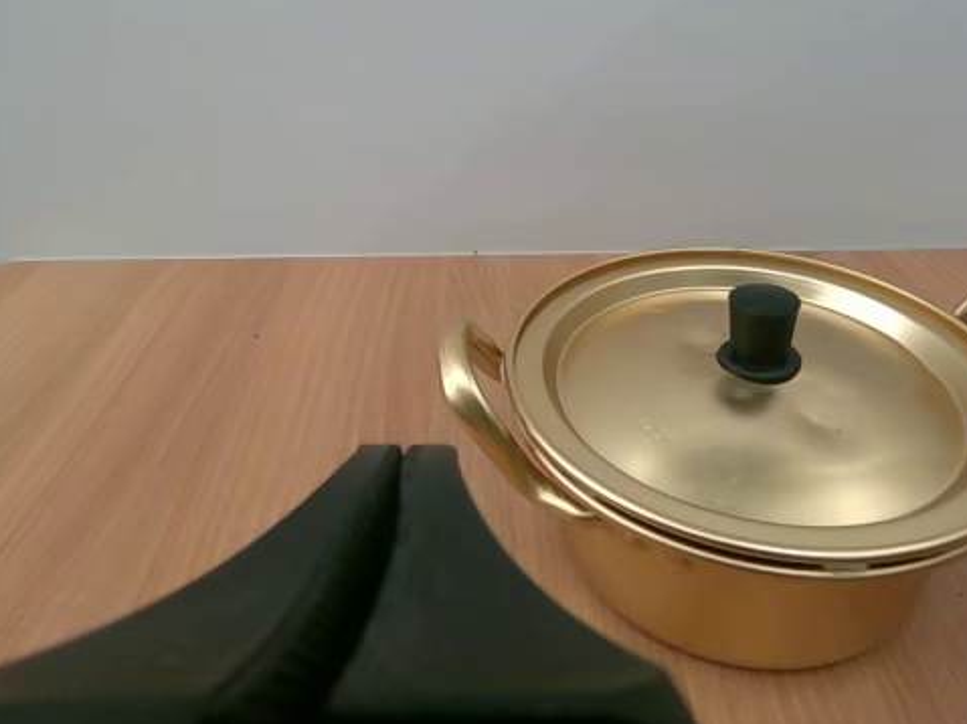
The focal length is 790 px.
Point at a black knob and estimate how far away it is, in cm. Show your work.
Location: (757, 352)
Endpoints: (758, 284), (758, 381)
Apparent size = 381 − 284 = 97 px
True size ≈ 3.3 cm
Distance = focal length × true size / apparent size = 790 × 3.3 / 97 = 26.9 cm
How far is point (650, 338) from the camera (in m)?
0.292
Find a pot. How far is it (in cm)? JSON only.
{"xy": [763, 435], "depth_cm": 23.9}
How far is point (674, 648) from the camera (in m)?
0.253
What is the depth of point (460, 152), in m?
0.479
